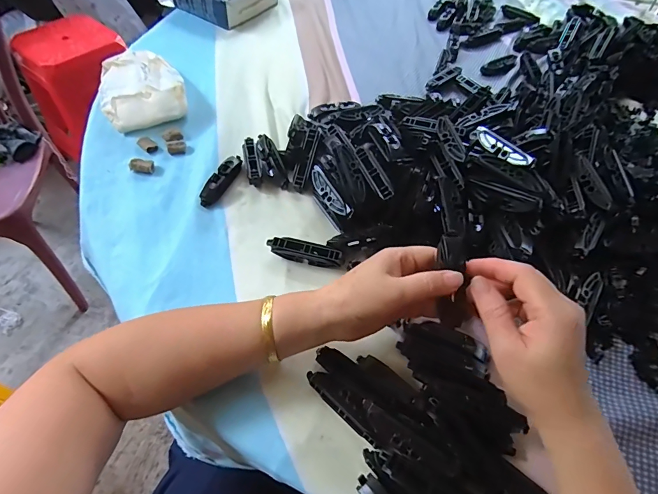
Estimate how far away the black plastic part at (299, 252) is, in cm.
39.9
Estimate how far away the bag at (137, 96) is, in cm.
53.3
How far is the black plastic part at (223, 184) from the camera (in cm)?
45.6
